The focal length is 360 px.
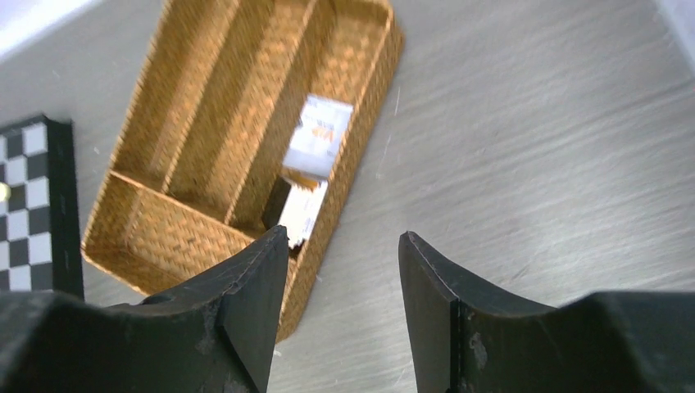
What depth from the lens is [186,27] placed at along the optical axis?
413mm

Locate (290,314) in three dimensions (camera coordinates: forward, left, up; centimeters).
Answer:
(34.0, 5.7, -11.2)

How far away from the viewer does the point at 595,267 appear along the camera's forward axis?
1.017 ft

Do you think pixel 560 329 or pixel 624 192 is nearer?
pixel 560 329

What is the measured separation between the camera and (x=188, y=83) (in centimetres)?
43.1

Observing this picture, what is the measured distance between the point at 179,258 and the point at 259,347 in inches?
14.53

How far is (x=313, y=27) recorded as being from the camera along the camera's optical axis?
0.36 metres

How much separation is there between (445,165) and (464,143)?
0.092ft

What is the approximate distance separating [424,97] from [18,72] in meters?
0.60

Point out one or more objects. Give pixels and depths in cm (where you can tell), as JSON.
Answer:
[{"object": "tray", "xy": [316, 228], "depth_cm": 32.2}, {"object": "dark card", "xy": [277, 202]}, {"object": "whitish card", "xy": [318, 135], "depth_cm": 38.6}]

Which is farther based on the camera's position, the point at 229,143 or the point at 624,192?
the point at 229,143

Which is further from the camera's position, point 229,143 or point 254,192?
point 229,143

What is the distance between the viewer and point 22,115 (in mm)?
518

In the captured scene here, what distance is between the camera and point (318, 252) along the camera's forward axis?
0.35 meters

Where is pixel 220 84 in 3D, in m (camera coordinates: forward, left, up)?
(0.382, 0.140, 0.123)

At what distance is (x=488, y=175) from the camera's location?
1.114ft

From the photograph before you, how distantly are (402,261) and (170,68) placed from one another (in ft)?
1.32

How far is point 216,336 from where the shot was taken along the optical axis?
6.9 centimetres
